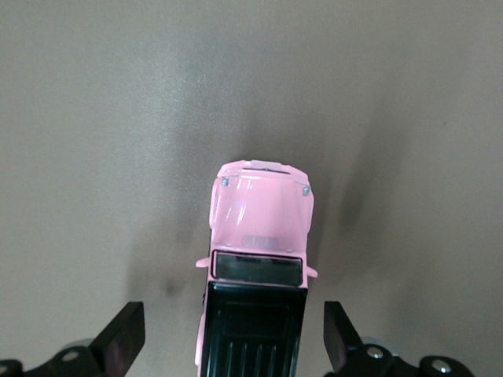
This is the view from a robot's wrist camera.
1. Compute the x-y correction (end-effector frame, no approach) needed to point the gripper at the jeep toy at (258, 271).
0.5 in right, then 1.2 in up
